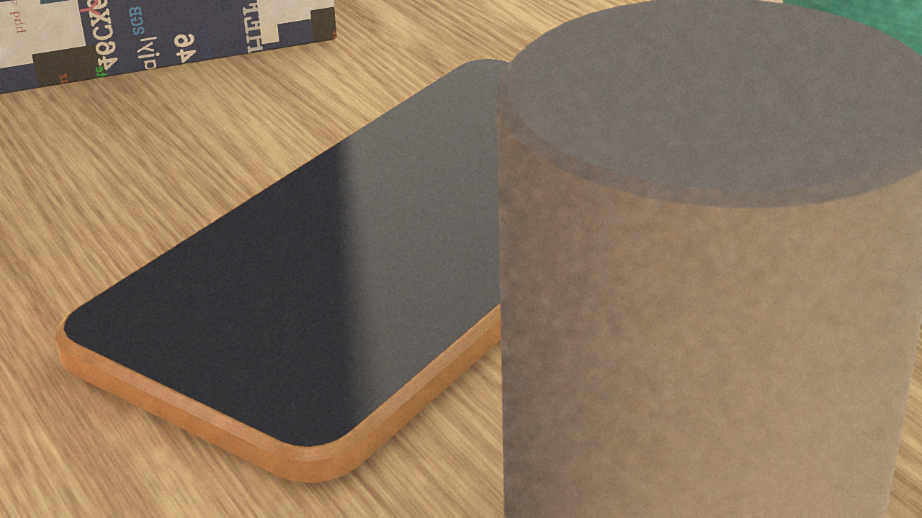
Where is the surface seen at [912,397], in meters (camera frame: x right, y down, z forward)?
(0.085, 0.026, 0.265)

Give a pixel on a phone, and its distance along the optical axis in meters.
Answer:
(320,293), 0.285 meters

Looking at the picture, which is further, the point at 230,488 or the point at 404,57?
the point at 404,57

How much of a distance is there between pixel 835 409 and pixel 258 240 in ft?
0.508

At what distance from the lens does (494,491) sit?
246mm

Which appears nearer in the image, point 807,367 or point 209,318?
point 807,367

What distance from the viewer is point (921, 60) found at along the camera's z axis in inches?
7.39

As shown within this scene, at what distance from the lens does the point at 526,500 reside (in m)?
0.207

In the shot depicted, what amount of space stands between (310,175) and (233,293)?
0.161 ft

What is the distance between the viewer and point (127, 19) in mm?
385

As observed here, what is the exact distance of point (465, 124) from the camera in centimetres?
34.5

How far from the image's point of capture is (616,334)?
0.576 feet

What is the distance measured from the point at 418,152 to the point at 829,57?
156mm

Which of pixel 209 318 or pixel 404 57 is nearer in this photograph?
pixel 209 318

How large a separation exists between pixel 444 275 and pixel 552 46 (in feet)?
0.332

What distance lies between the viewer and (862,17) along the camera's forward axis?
0.264m

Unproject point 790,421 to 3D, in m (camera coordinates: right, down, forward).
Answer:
(0.042, 0.021, 0.178)

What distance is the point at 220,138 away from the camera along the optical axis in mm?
360
